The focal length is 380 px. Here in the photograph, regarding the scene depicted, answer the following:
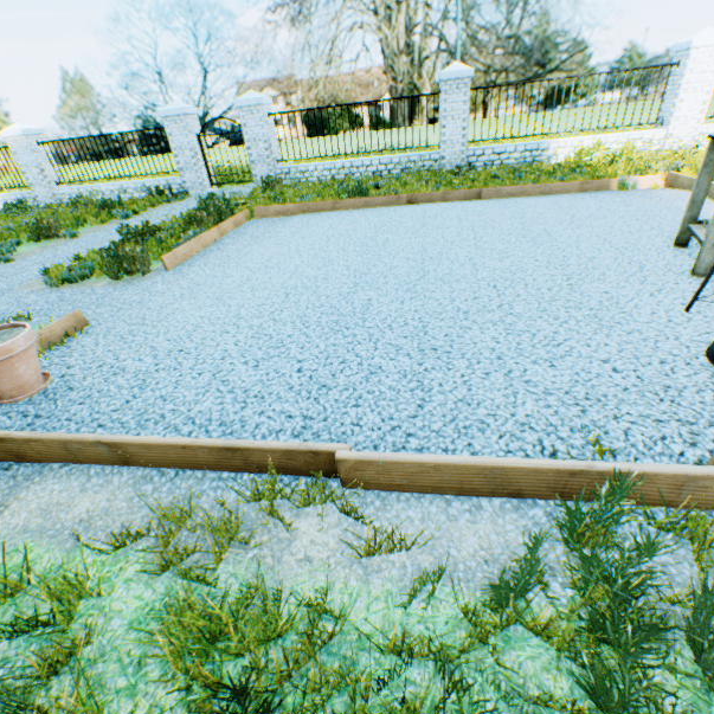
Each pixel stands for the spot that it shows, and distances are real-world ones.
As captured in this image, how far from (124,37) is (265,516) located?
69702mm

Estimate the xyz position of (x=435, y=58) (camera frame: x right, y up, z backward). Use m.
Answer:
(10.85, 41.46, -53.11)

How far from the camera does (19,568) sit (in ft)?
5.80

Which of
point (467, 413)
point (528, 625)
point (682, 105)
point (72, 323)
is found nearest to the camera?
point (528, 625)

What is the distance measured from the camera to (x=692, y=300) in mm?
2733

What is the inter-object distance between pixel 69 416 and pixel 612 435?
3.37m

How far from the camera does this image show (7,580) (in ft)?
5.33

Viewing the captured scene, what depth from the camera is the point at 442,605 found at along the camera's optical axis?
148cm

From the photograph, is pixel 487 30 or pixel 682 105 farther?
pixel 487 30

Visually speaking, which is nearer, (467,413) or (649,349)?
(467,413)

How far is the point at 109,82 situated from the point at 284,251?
66046mm

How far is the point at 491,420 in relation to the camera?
2.11m

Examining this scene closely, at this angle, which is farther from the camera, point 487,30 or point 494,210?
point 487,30

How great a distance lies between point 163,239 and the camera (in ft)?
22.2

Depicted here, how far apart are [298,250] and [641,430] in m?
4.39

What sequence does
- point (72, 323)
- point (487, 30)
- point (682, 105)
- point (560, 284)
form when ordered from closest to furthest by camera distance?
1. point (560, 284)
2. point (72, 323)
3. point (682, 105)
4. point (487, 30)

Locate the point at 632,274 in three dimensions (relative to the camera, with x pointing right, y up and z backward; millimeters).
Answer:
(2503, 749, -3451)

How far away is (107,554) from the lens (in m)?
1.78

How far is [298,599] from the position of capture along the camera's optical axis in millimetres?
1491

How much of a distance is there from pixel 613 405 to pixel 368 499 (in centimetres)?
143

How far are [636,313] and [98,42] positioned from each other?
6997cm

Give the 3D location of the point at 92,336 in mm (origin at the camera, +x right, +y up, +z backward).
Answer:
(-2558, 191, -3665)

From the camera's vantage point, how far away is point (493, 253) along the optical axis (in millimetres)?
4275
